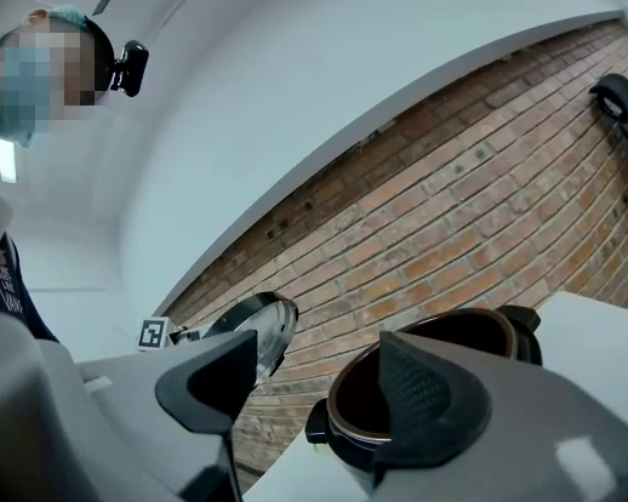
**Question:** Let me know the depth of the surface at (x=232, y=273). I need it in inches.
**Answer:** Estimated at 31.7 in.

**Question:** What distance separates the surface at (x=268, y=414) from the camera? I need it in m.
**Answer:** The surface at (x=268, y=414) sits about 0.714 m away.

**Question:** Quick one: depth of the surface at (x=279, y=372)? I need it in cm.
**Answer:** Maybe 67.6 cm.

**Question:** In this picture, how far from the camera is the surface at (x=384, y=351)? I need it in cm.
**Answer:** About 8.8 cm.

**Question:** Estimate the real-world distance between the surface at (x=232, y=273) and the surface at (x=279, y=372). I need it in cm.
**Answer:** It comes to 48.1 cm.

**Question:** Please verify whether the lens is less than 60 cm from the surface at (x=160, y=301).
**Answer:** no

